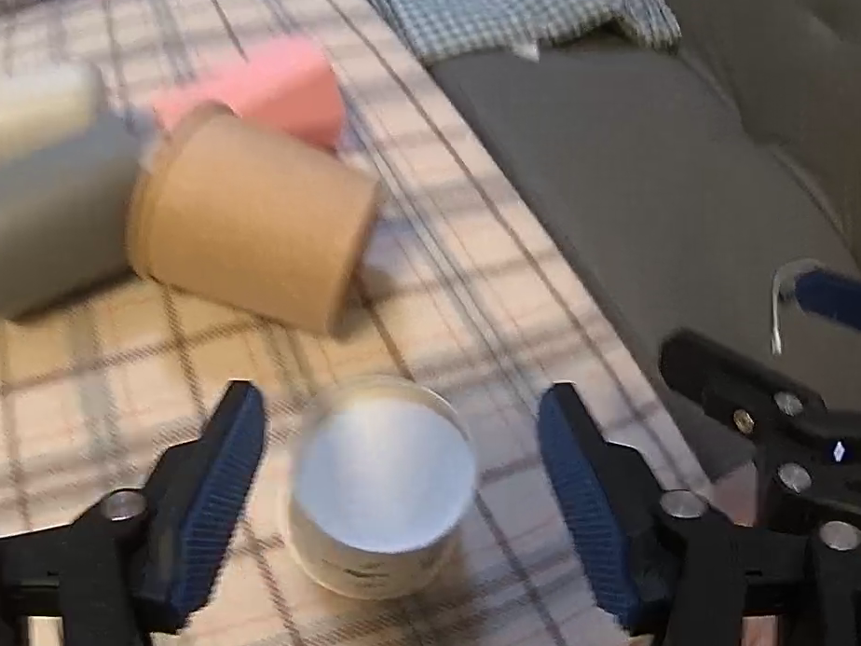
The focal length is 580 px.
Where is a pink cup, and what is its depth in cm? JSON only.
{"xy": [283, 90], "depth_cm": 29.0}
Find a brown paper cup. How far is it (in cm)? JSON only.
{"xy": [247, 217], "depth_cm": 21.5}
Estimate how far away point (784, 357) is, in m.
0.53
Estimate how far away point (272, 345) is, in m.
0.26
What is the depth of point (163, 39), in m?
0.40
